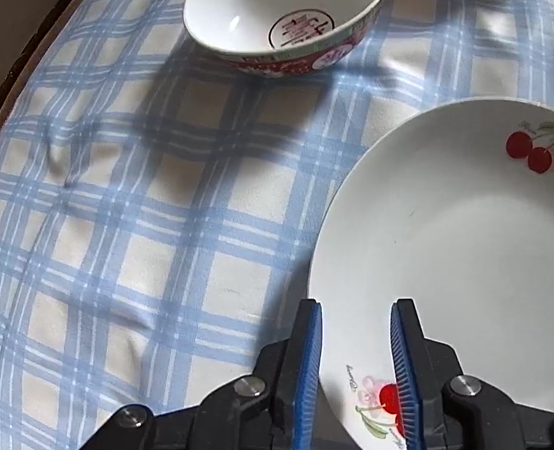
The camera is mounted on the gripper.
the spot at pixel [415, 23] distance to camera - 214 mm.
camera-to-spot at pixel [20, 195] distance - 251 mm.
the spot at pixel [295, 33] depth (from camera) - 219 mm.
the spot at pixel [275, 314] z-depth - 183 mm.
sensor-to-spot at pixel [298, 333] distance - 102 mm.
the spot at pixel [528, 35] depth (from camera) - 195 mm.
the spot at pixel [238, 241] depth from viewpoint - 193 mm.
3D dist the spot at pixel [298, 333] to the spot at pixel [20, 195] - 256 mm.
